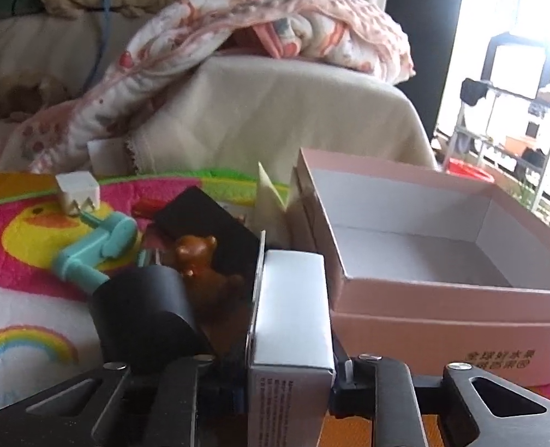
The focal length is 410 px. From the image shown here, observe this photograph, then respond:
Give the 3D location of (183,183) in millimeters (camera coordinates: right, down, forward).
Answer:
(-90, -40, 396)

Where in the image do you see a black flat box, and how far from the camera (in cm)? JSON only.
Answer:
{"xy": [201, 219], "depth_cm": 25.9}

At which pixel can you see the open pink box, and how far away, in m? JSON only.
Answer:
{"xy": [473, 317], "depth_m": 0.168}

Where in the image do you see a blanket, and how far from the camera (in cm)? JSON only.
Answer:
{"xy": [239, 28], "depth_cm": 42.3}

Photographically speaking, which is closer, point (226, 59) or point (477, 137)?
point (226, 59)

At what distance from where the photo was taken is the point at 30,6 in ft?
2.651

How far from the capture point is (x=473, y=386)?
79mm

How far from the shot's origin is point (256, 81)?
0.418 meters

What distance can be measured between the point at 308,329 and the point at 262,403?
23 millimetres

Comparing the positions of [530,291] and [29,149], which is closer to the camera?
[530,291]

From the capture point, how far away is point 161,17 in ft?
1.549

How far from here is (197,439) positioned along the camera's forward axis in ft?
0.218

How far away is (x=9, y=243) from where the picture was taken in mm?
248

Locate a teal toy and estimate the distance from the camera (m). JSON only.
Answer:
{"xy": [102, 251], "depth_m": 0.244}

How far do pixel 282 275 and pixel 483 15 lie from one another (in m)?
3.569

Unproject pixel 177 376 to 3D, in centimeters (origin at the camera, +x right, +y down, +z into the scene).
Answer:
(-2.2, 3.5, 8.7)

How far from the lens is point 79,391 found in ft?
0.257

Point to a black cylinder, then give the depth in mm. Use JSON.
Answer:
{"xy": [146, 317], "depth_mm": 156}

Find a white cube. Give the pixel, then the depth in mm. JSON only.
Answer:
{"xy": [79, 194], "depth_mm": 306}

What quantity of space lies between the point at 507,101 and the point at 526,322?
2.649 metres

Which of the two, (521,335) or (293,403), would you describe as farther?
(521,335)

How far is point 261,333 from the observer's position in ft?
0.339

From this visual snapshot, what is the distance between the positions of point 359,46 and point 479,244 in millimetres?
300
